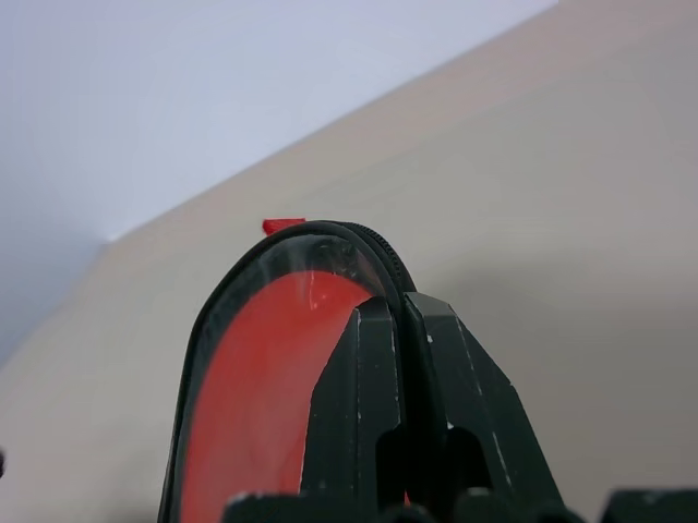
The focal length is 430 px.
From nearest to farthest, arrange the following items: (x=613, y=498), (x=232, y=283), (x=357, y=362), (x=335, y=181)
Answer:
(x=613, y=498) → (x=357, y=362) → (x=232, y=283) → (x=335, y=181)

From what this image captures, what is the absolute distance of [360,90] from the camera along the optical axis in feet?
1.889

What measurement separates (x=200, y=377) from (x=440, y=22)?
49.7 centimetres

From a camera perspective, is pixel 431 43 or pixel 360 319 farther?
pixel 431 43

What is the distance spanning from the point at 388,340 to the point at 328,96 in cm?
56.9

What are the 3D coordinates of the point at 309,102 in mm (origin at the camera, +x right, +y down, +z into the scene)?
(-49, -221, 601)

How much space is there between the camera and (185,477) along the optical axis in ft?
0.549

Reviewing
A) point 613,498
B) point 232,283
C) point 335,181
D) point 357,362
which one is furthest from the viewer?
point 335,181

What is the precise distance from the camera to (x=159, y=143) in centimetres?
70.7

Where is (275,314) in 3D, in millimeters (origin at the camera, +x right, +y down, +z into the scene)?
(-23, 18, 146)

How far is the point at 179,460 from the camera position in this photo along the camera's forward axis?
0.172m

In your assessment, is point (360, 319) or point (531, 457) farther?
point (360, 319)

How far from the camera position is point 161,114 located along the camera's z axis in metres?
0.665

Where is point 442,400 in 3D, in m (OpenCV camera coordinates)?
(0.014, 0.021, 0.063)

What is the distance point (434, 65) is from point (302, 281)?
0.488 meters

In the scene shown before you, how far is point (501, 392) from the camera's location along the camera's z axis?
6.5 centimetres

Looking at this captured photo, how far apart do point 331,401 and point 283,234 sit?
0.091 meters

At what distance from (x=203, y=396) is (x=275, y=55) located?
0.505 m

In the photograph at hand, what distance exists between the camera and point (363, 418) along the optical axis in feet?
0.201

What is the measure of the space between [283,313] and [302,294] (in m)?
0.011

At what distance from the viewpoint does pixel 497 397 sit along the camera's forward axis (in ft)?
0.212

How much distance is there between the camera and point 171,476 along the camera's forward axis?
6.89 inches

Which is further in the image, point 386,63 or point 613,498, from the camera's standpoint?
point 386,63
